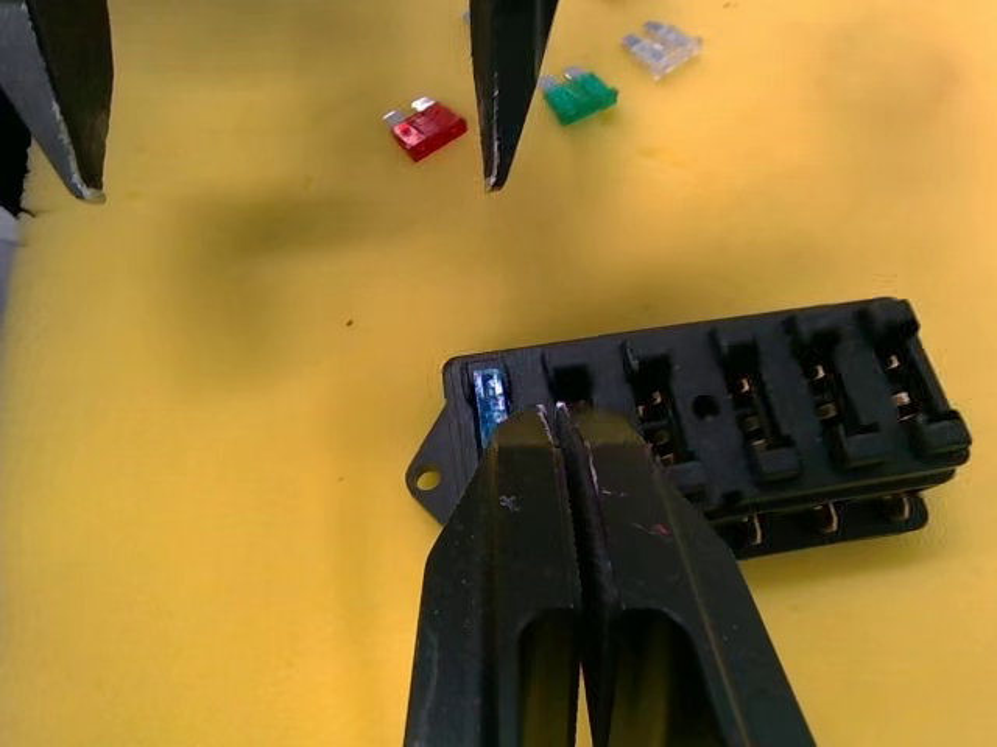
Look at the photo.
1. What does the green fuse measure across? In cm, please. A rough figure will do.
2 cm
